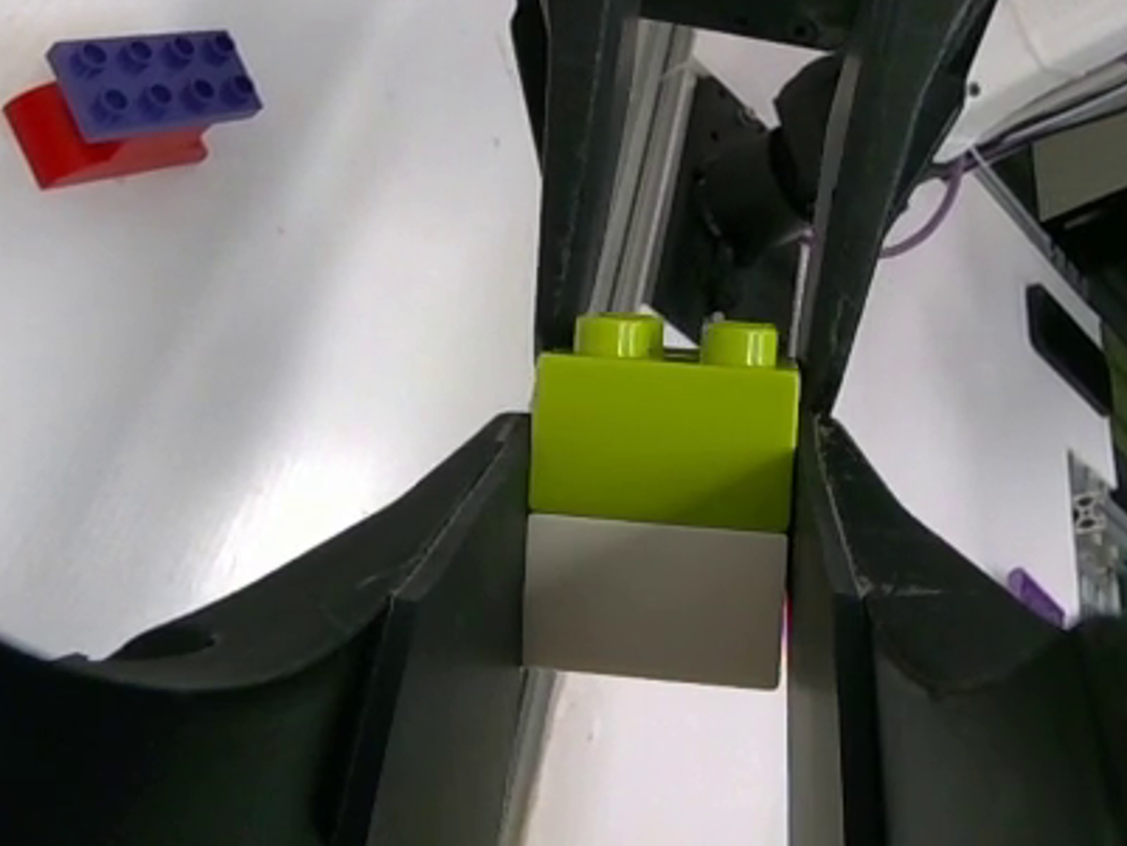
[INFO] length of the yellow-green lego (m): 0.03
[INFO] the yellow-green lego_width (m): 0.02
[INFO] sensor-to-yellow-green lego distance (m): 0.13
